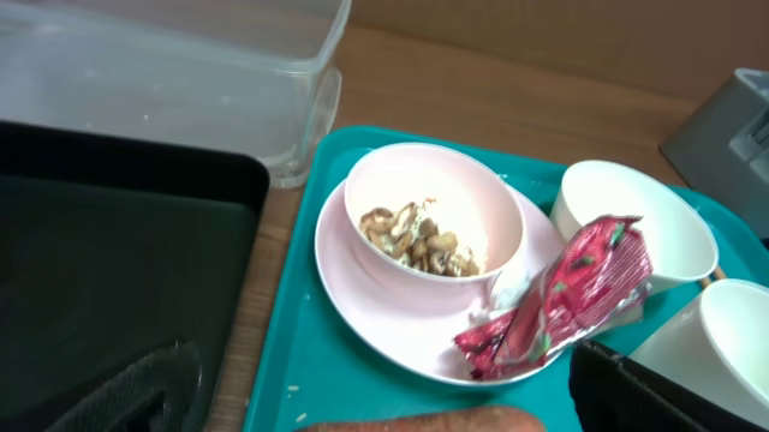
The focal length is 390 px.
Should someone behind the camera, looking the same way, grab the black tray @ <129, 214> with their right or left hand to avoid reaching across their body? Left
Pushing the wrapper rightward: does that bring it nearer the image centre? No
